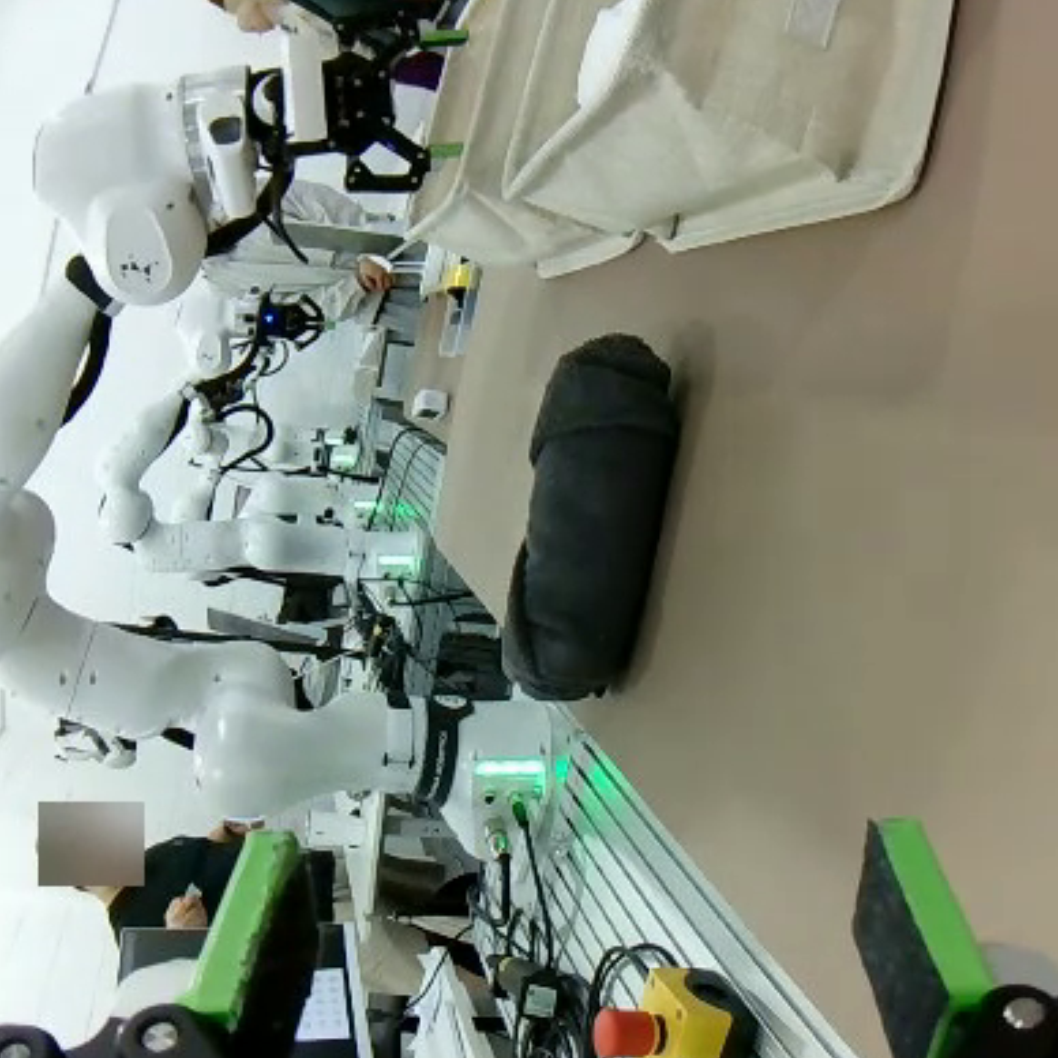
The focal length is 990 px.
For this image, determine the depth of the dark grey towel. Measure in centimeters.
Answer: ~54.5cm.
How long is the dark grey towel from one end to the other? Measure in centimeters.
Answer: ~21.3cm.
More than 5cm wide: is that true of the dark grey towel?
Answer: Yes.
